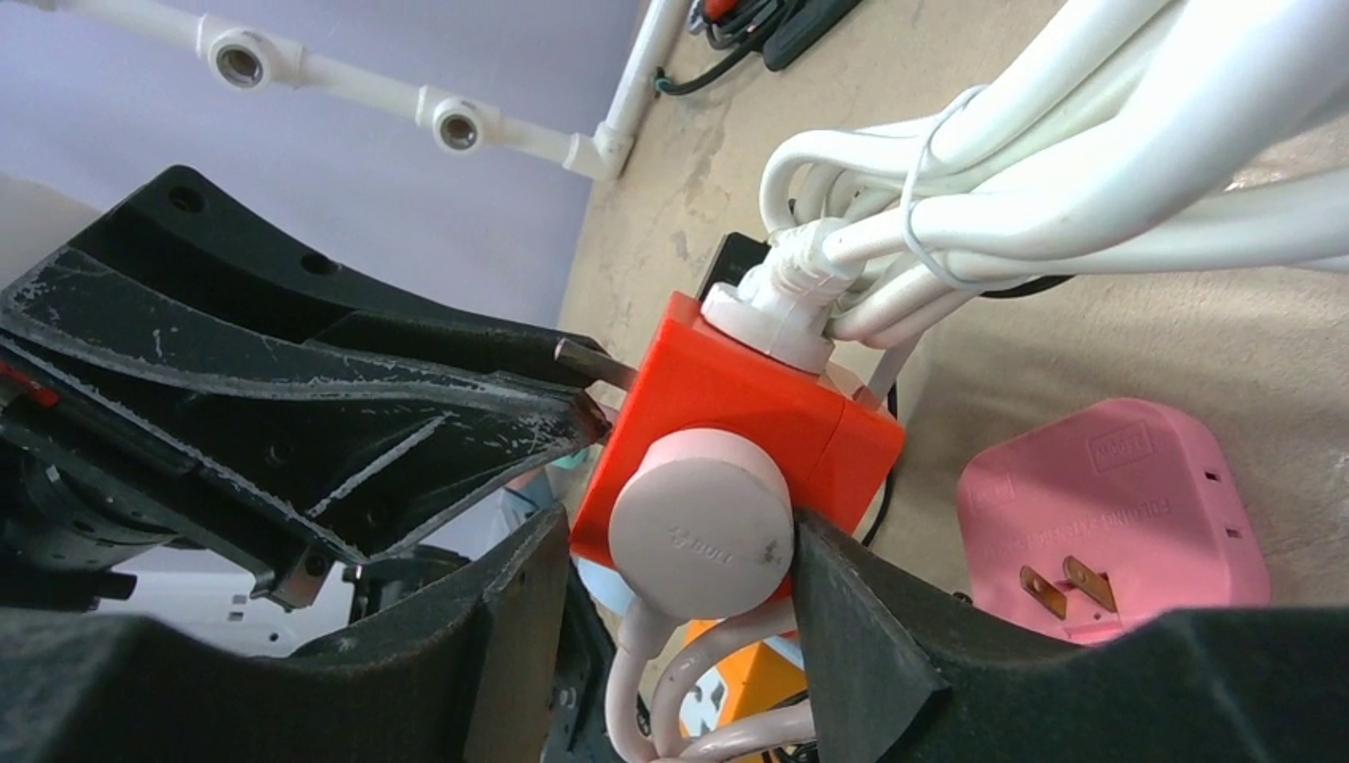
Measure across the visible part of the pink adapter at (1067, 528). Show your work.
Physical span ≈ 6.5 cm
Endpoints: (965, 552), (1235, 491)
Span in the image = √((1235 − 965)² + (552 − 491)²) = 277 px
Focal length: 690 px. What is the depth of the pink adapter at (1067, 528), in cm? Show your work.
Distance = focal length × physical span / span in the image = 690 × 6.5 / 277 = 16.2 cm
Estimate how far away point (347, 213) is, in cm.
66.6
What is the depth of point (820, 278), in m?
0.137
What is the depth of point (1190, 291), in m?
0.168
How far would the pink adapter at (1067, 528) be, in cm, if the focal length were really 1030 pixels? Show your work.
Distance = focal length × physical span / span in the image = 1030 × 6.5 / 277 = 24.2 cm
